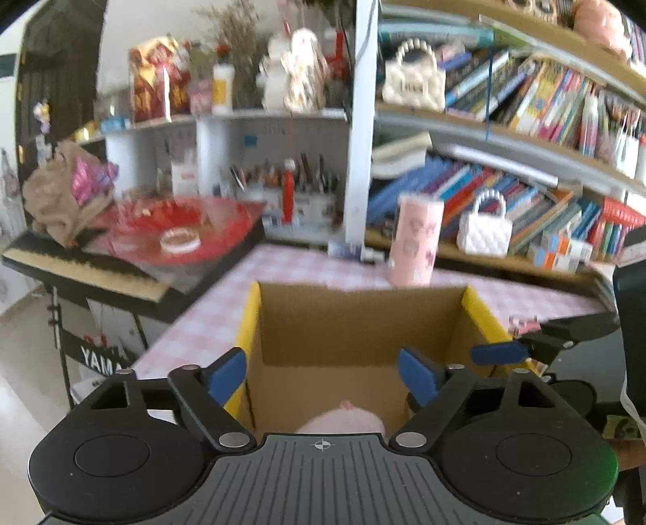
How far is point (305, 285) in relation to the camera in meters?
0.30

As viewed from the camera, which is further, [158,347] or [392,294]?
[158,347]

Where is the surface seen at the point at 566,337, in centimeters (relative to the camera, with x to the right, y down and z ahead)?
(16.3, 3.9, 15.2)

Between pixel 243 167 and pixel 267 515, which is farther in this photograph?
pixel 243 167

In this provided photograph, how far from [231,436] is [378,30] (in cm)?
66.6

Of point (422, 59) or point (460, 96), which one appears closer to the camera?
point (422, 59)

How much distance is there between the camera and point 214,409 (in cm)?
7.1

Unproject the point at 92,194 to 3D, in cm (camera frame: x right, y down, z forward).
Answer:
(-72.3, -26.2, 70.6)

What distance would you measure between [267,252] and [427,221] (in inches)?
13.47

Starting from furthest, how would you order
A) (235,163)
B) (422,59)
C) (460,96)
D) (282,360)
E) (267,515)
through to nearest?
1. (235,163)
2. (460,96)
3. (422,59)
4. (282,360)
5. (267,515)

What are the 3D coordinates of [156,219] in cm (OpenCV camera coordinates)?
(-38.6, -13.5, 60.6)

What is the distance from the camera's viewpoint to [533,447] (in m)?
0.05

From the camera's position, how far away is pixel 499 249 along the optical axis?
0.60 m

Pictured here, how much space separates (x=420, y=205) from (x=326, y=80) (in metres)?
0.36

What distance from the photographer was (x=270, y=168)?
0.83m

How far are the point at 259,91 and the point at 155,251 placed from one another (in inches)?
18.41

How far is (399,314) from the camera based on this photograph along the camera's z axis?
0.32 m

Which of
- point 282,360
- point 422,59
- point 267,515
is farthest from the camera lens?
point 422,59

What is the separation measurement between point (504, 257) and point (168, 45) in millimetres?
984

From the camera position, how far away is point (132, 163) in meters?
0.84

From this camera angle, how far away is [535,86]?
45.2cm

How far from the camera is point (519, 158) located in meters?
0.62

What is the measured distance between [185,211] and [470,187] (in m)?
0.67
